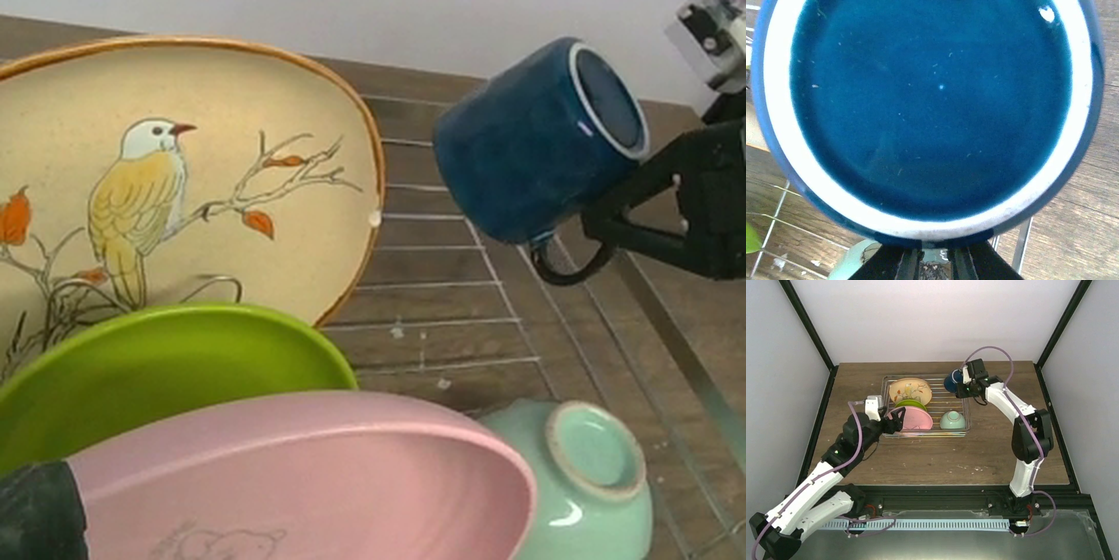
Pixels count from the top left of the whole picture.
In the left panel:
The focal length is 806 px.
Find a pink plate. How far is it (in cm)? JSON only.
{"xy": [283, 536], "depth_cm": 25.7}
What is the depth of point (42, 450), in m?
0.279
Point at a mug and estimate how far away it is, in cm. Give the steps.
Location: (539, 136)
Edge pixels: (471, 223), (640, 110)
Size in pixels = √((640 − 471)² + (223 − 110)²) = 203 px
True size ≈ 10.4 cm
Distance = focal length × true size / size in pixels = 806 × 10.4 / 203 = 41.3 cm
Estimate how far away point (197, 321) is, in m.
0.271
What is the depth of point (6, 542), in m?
0.077
